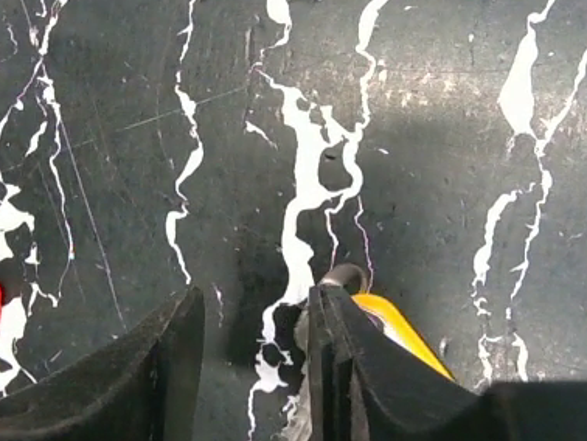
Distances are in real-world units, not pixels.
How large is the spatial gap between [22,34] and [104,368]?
13.0 cm

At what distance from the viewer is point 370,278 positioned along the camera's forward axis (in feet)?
0.575

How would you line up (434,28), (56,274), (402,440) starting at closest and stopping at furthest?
(402,440)
(434,28)
(56,274)

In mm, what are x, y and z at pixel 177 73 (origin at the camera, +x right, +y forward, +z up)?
(-33, 177, 42)

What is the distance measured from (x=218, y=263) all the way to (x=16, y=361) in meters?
0.077

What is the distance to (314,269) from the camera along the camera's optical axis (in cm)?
17.7

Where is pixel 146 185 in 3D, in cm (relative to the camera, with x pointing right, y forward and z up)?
(-4.4, 18.2, 1.0)

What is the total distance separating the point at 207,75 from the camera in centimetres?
17.6

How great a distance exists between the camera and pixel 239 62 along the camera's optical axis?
174 millimetres

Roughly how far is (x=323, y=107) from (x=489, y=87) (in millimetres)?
45

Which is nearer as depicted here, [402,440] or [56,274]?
[402,440]

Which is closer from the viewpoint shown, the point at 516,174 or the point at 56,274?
the point at 516,174

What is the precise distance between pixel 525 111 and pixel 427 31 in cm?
3.4

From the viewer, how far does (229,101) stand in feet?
0.576

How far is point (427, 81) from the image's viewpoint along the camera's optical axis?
0.546 ft

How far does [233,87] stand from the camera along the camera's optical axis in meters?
0.175

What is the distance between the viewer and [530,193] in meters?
0.166

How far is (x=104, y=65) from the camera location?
0.180m

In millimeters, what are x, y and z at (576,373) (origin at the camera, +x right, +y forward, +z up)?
(79, 169, -43)

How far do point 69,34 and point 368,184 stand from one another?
0.099m

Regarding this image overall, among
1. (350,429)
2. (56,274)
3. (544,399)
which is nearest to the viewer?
(544,399)

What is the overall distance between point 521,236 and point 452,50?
54mm

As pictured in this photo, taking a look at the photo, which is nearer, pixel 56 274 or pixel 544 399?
pixel 544 399
